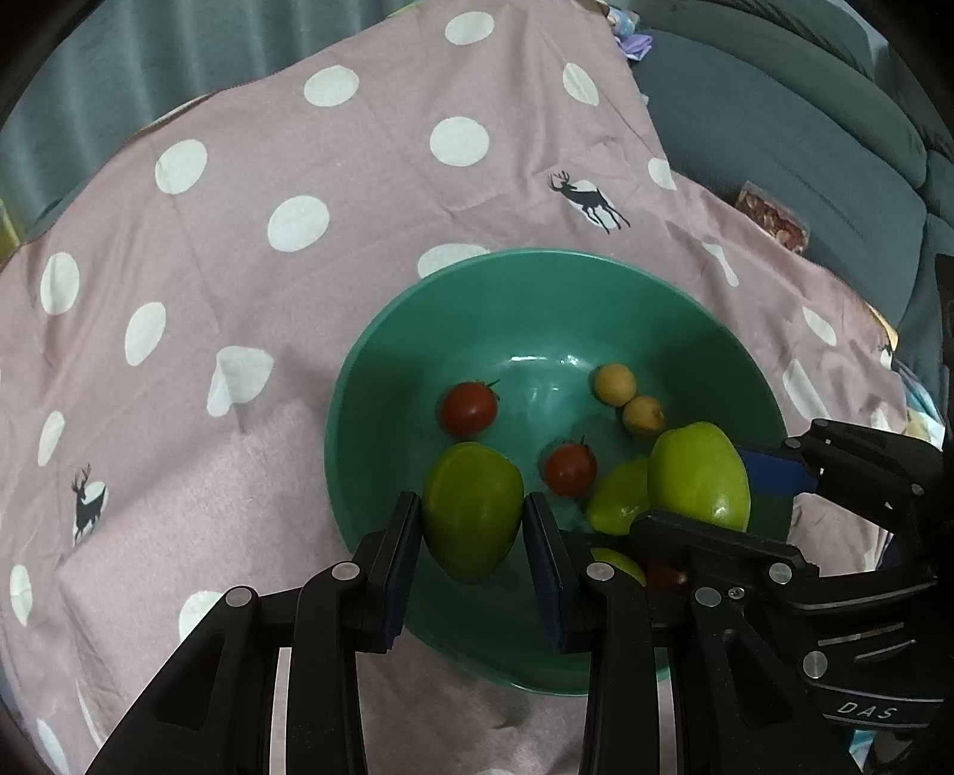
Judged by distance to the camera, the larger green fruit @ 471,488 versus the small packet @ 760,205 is closer.
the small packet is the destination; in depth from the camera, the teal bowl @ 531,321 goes farther
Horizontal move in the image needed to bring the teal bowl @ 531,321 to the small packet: right.
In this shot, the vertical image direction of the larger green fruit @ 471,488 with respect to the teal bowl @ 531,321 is down.
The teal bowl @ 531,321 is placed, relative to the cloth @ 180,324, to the right in this shot.
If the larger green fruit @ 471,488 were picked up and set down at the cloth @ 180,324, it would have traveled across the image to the left.
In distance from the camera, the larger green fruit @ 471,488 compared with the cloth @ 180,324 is closer.
